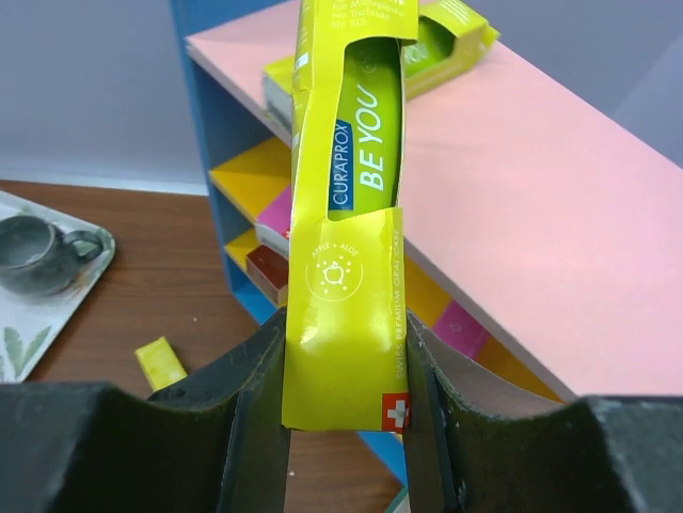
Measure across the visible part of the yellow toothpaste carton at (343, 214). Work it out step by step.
Actual size ~ 3.0 cm
Opposite edges: (292, 213), (401, 216)
Apparent size = sqrt((401 - 292)**2 + (216 - 213)**2) = 109 px
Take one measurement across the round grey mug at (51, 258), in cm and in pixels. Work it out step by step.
Actual size ~ 9.2 cm
Opposite edges: (51, 223), (51, 293)
Apparent size = 293 - 223 = 70 px
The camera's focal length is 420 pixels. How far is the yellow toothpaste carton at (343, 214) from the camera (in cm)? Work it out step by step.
Distance = focal length * actual size / apparent size = 420 * 3.0 / 109 = 11.6 cm
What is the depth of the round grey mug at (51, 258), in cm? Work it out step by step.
Distance = focal length * actual size / apparent size = 420 * 9.2 / 70 = 55.2 cm
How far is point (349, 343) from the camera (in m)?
0.107
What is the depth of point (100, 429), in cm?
3.7
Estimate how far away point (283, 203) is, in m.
0.339
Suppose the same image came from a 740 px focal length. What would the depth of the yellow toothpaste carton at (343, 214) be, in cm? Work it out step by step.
Distance = focal length * actual size / apparent size = 740 * 3.0 / 109 = 20.4 cm
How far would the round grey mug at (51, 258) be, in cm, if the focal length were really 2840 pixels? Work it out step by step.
Distance = focal length * actual size / apparent size = 2840 * 9.2 / 70 = 373.3 cm
